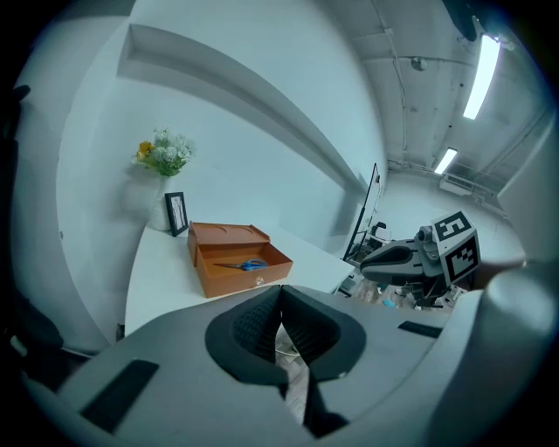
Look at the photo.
<question>depth of the scissors at (245, 264)
Answer in centimeters.</question>
<answer>roughly 37.4 cm</answer>
<question>please estimate depth for the point at (174, 238)
Answer in centimeters.</question>
<answer>roughly 40.7 cm</answer>
<question>Check the photo: how much farther is the point at (305, 192) than the point at (225, 302) (centimeters)?</question>
<answer>roughly 108.9 cm</answer>
<question>What distance is there between the point at (360, 154) and the scissors at (245, 264) (centimeters)?</question>
<answer>roughly 190.6 cm</answer>
<question>I need to know if the point at (360, 154) is closer than 64 cm to the camera.</question>
<answer>no</answer>
<question>Find the distance between the point at (376, 186) and the camera. Answer in centimeters.</question>
<answer>roughly 188.2 cm</answer>
<question>How much farther into the scene does the point at (357, 217) lie than the point at (256, 307) (centimeters)?</question>
<answer>roughly 262.6 cm</answer>
